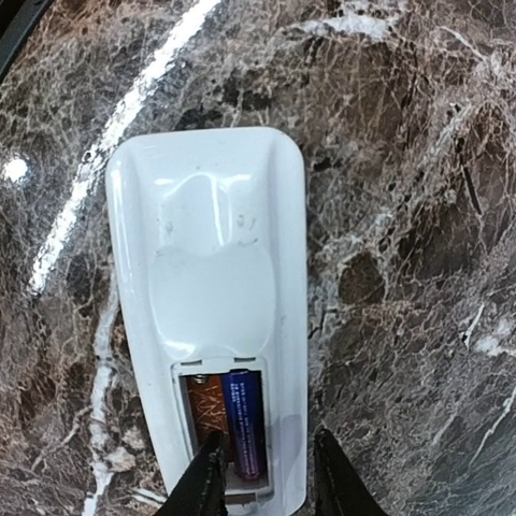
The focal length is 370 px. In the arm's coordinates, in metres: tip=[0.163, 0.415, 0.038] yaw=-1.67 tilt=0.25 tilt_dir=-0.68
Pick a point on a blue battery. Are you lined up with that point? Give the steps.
Blue battery: pixel (241, 386)
Where the gripper would land: (267, 436)
Gap right in the image ~ -0.007 m
Gap up in the image ~ 0.018 m
Image right, in the arm's axes = (cos(yaw), sin(yaw)) = (cos(-1.67), sin(-1.67)) = (-0.099, -0.995)
Image up, in the arm's axes = (-sin(yaw), cos(yaw)) = (0.995, -0.099)
Move = gap right * image right + gap up * image up = -0.007 * (-0.099, -0.995) + 0.018 * (0.995, -0.099) = (0.019, 0.005) m
Target = tip + move = (0.163, 0.415) + (0.019, 0.005) = (0.182, 0.420) m
Length of the move = sqrt(0.019**2 + 0.005**2) = 0.01965 m
Lined up (within 0.02 m)? 0.01965 < 0.02, so yes
